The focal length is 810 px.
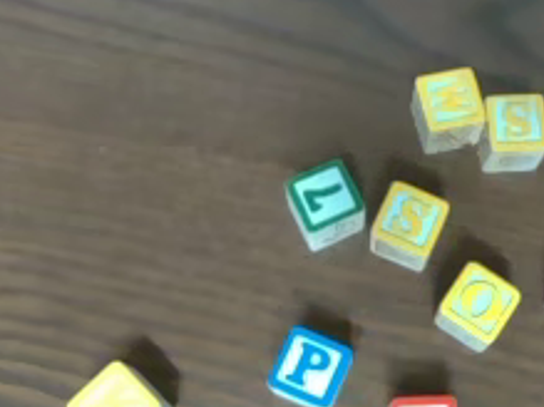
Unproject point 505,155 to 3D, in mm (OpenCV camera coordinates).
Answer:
(115, -24, 390)

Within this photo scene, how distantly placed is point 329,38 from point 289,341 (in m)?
0.174

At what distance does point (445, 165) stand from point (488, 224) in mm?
39

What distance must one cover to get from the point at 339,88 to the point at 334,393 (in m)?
0.168

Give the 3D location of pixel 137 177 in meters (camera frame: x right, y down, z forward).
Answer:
(-0.065, -0.012, 0.432)

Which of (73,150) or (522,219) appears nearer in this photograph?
(522,219)

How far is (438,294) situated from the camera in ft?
1.300

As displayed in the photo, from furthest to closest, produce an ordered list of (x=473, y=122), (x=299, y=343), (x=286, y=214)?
(x=286, y=214), (x=473, y=122), (x=299, y=343)

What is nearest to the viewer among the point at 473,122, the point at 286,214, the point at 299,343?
the point at 299,343

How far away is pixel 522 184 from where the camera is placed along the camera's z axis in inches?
16.21

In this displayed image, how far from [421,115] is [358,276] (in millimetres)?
87

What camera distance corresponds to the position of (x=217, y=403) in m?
0.389

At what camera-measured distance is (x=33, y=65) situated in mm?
458

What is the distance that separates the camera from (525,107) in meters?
0.393

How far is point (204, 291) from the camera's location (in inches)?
16.07

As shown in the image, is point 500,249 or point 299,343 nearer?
point 299,343

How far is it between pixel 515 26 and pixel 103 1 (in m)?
0.224

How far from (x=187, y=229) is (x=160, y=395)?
0.280 ft

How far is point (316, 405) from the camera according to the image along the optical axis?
1.163 feet

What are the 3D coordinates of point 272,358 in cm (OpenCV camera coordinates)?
(0.1, 7.5, 39.4)

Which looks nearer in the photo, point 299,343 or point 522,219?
point 299,343

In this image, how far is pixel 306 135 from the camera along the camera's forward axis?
431 mm

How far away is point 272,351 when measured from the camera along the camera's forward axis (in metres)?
0.395
